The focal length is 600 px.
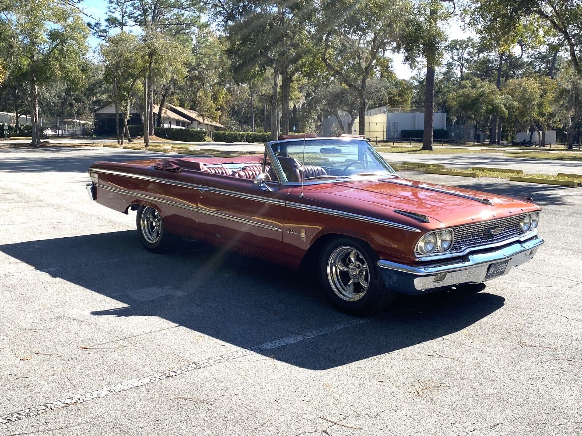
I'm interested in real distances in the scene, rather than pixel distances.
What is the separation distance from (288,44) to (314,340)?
28.9m

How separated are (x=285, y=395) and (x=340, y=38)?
105ft

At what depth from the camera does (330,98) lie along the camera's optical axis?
64562mm

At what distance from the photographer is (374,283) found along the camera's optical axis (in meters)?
4.90

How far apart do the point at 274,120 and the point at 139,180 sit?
97.4 ft

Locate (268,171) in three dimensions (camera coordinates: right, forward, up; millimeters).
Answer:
(-227, 6090, 474)

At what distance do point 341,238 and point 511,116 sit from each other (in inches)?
2729

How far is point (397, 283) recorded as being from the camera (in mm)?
4668

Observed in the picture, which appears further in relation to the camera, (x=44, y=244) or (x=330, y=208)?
(x=44, y=244)

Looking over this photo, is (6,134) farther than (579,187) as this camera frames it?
Yes

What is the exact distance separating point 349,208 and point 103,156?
84.1ft

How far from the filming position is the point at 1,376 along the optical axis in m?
3.93

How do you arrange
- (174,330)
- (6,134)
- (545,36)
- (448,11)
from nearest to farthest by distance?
(174,330) → (545,36) → (448,11) → (6,134)

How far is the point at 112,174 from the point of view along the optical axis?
7.98m

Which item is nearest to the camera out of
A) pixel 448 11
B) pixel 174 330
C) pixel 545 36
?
pixel 174 330

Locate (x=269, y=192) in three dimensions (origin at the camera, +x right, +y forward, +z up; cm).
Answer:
(-21, 580, 24)

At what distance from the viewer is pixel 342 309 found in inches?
205

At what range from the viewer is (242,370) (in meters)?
4.07

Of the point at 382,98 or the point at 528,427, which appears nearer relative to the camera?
the point at 528,427

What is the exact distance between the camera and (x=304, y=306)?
545cm

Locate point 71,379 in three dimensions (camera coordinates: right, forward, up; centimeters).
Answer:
(-143, 390, -105)

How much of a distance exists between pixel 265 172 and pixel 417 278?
2163 millimetres

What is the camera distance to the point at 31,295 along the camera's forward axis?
5684 millimetres
